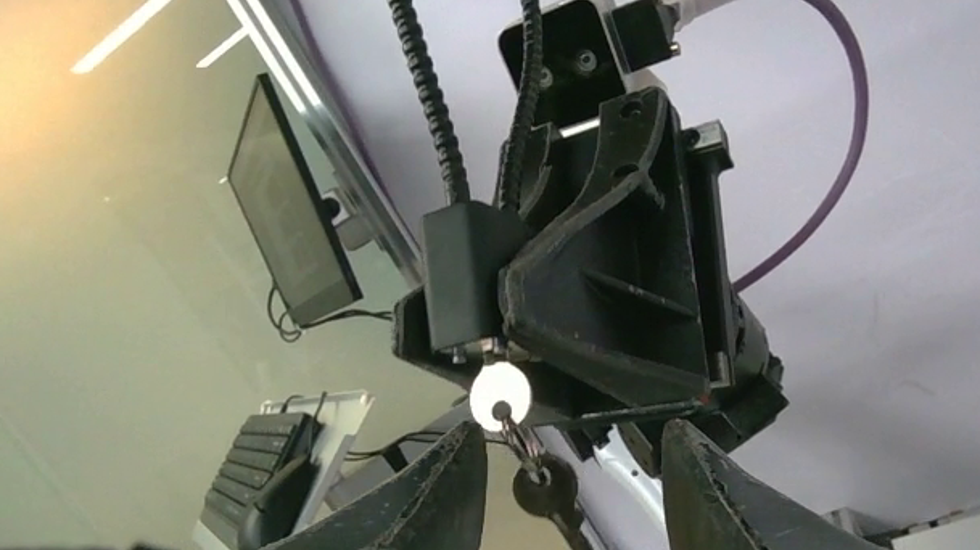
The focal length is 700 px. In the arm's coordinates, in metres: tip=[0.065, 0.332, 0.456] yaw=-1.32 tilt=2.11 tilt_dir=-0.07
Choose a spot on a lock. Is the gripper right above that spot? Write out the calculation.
Lock: at (469, 279)
Where the gripper would land: (571, 434)
Error right in the picture ≈ -0.002 m
Error up in the picture ≈ 0.000 m
Picture right, in the arm's axes = (cos(yaw), sin(yaw)) = (cos(-1.32), sin(-1.32)) = (0.248, -0.969)
Picture up, in the arm's axes = (-sin(yaw), cos(yaw)) = (0.969, 0.248)
Move = error right × picture right + error up × picture up = -0.002 × (0.248, -0.969) + 0.000 × (0.969, 0.248) = (0.000, 0.002) m
Goal = tip + move = (0.065, 0.332) + (0.000, 0.002) = (0.065, 0.334) m
Length of the move = √(0.000² + 0.002²) = 0.002 m
Lined up (within 0.02 m)? 0.002 < 0.02, so yes
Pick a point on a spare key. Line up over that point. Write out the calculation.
Spare key: at (547, 492)
Where the gripper would land: (571, 434)
Error right in the picture ≈ -0.011 m
Error up in the picture ≈ -0.002 m
Picture right, in the arm's axes = (cos(yaw), sin(yaw)) = (cos(-1.32), sin(-1.32)) = (0.248, -0.969)
Picture up, in the arm's axes = (-sin(yaw), cos(yaw)) = (0.969, 0.248)
Move = error right × picture right + error up × picture up = -0.011 × (0.248, -0.969) + (-0.002) × (0.969, 0.248) = (-0.005, 0.010) m
Goal = tip + move = (0.065, 0.332) + (-0.005, 0.010) = (0.060, 0.342) m
Length of the move = √((-0.005)² + 0.010²) = 0.011 m
Lined up before the move (within 0.02 m)? 0.011 < 0.02, so yes
